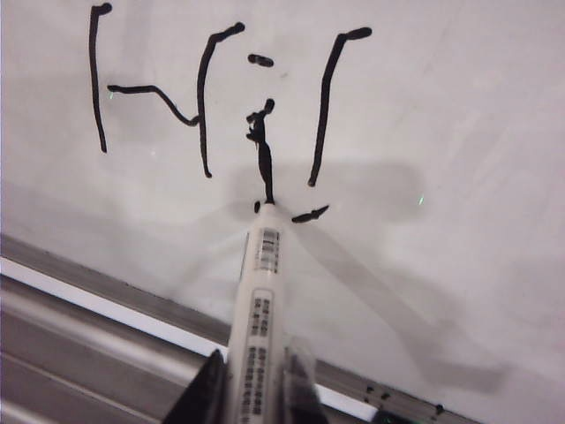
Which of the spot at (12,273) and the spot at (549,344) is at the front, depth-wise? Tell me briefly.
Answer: I'd say the spot at (549,344).
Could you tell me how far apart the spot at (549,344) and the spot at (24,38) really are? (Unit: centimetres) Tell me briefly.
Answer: Estimated: 25.7 centimeters.
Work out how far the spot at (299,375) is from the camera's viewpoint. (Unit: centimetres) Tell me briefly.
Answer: Roughly 9.6 centimeters from the viewpoint.
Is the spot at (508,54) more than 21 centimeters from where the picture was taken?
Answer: No.
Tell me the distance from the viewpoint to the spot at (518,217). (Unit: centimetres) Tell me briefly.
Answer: I'd say 14.7 centimeters.
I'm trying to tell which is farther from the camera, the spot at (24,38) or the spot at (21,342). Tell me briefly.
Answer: The spot at (21,342) is the more distant one.
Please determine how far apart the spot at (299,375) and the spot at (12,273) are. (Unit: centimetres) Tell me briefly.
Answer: Around 23.7 centimeters, point to point.
